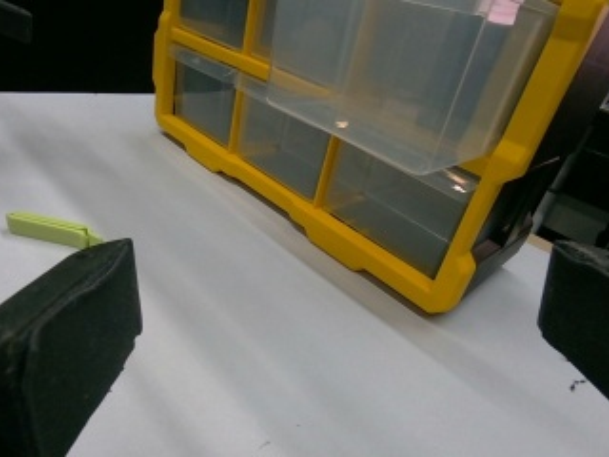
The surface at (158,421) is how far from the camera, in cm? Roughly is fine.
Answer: 19 cm
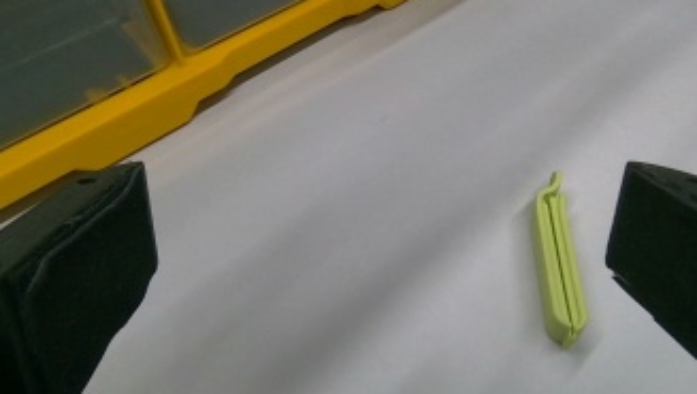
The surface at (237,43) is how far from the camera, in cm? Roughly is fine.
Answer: 23 cm
